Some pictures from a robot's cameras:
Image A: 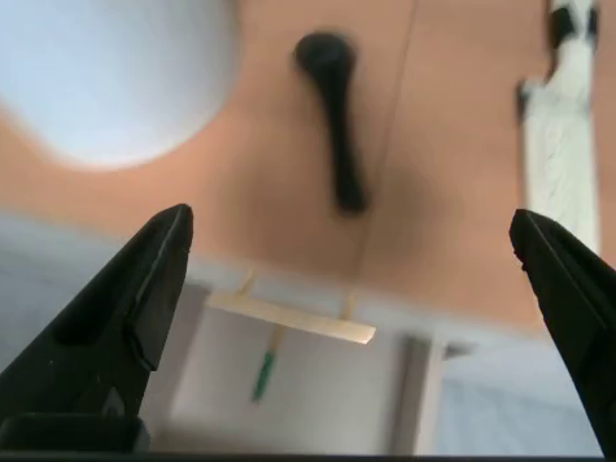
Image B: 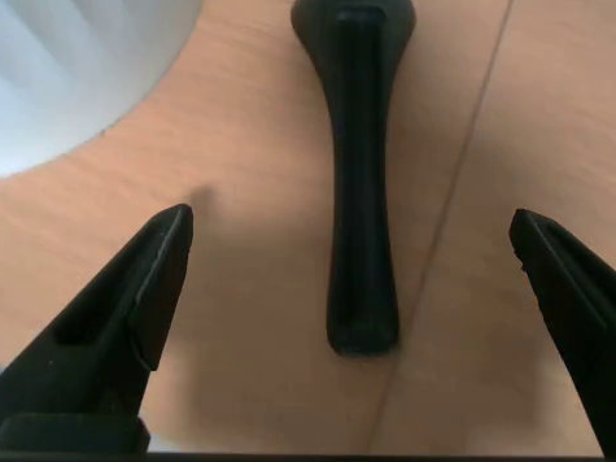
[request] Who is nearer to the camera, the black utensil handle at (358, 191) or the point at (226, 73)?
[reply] The black utensil handle at (358, 191)
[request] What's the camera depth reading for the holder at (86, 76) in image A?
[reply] Approximately 20.2 centimetres
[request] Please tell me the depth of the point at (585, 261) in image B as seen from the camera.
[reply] Approximately 10.1 centimetres
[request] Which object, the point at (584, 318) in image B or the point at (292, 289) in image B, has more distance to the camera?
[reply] The point at (292, 289) in image B
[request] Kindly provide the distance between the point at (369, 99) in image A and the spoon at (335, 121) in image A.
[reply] Approximately 4.5 centimetres
